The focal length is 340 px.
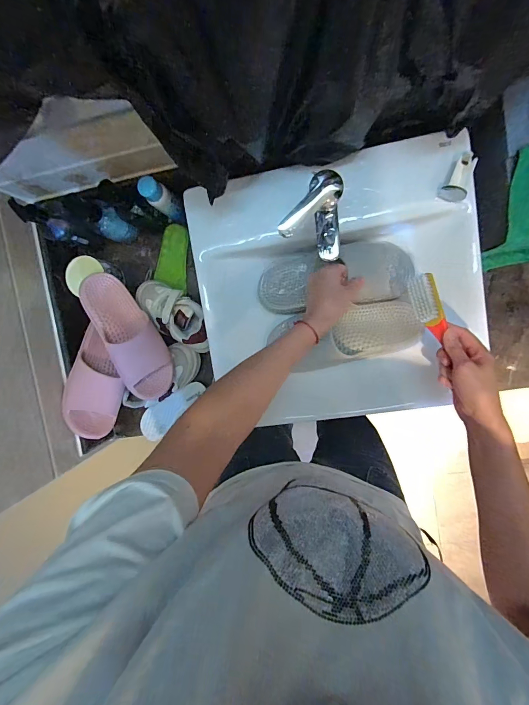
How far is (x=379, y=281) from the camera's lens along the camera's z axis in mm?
571

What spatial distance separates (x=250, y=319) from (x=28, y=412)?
39.6cm

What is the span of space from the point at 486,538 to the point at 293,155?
55.8 centimetres

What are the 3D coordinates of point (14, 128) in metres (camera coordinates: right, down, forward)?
(-0.247, -0.221, 0.334)

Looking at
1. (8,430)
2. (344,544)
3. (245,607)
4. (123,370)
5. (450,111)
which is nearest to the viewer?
(245,607)

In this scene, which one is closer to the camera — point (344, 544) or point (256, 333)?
point (344, 544)

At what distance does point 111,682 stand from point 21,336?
544 mm

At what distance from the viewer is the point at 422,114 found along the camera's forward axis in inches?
17.70

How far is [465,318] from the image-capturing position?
539 mm

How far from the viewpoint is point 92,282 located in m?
0.605

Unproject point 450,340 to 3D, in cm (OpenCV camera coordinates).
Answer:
(24.8, -1.6, 45.0)

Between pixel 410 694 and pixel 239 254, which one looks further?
pixel 239 254

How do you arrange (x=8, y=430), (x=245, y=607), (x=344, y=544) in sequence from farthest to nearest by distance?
1. (x=8, y=430)
2. (x=344, y=544)
3. (x=245, y=607)

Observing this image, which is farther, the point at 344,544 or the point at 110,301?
the point at 110,301

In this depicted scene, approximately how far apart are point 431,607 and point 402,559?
0.033 metres

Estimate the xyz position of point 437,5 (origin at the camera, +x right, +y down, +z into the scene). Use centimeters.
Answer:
(15.0, -30.1, 29.3)

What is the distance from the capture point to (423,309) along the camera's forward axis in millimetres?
463

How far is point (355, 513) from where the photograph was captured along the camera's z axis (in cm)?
28.7

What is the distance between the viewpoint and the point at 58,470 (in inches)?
23.78

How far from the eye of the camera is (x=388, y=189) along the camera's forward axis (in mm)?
536

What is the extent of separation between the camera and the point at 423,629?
20.3 cm

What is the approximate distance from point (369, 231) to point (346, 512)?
1.460ft

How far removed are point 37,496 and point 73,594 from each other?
1.407ft
